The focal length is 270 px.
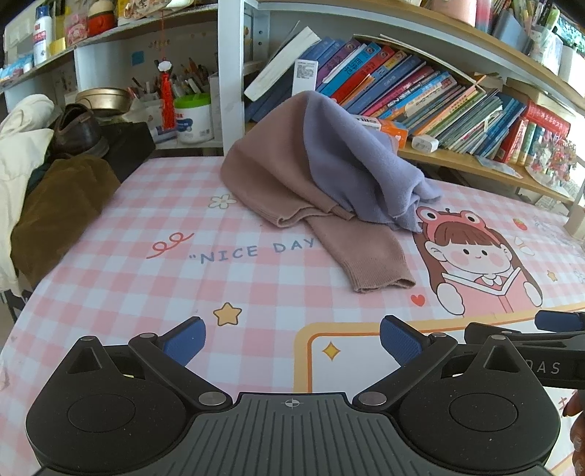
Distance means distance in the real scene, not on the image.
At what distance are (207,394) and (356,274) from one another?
22.9cm

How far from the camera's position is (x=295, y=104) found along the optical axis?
12.41 inches

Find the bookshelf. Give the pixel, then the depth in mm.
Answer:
(420, 98), 458 mm

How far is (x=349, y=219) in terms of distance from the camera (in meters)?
0.342

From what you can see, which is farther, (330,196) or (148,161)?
(148,161)

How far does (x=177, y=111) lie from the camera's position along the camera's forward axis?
480 mm

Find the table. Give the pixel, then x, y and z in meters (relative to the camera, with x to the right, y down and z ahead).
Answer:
(121,256), at (-0.207, 0.005, 0.282)

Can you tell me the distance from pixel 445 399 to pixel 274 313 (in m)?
0.199

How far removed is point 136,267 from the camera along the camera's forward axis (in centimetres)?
27.1

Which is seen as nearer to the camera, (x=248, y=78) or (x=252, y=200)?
(x=252, y=200)

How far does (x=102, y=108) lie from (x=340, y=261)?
0.568 meters

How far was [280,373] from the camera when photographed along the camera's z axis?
201 millimetres

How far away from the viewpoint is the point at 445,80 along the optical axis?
0.430m

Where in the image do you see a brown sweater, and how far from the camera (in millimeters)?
[277,182], 366 millimeters

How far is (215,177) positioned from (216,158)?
0.079 metres

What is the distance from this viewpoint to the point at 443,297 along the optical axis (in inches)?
10.43

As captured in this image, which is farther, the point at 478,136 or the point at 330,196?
the point at 478,136

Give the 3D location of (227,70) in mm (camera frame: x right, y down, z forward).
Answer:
(-111, -305, 376)

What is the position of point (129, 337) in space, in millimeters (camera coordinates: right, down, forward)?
(-150, 78, 209)

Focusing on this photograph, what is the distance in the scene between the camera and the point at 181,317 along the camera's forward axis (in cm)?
23.2
